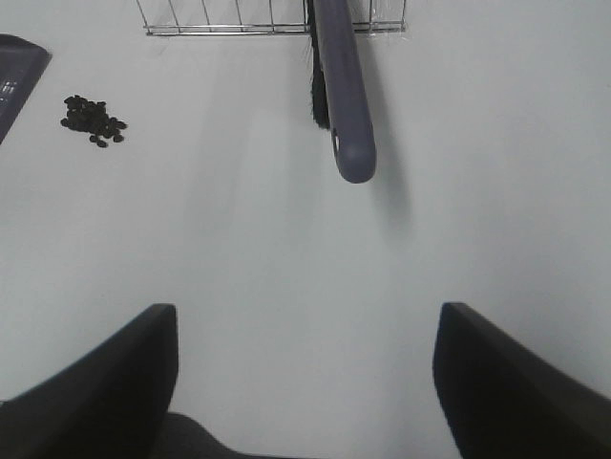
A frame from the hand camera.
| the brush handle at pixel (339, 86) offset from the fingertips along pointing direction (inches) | 9.4 |
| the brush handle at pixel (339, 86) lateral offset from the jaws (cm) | 2.8 to the right |
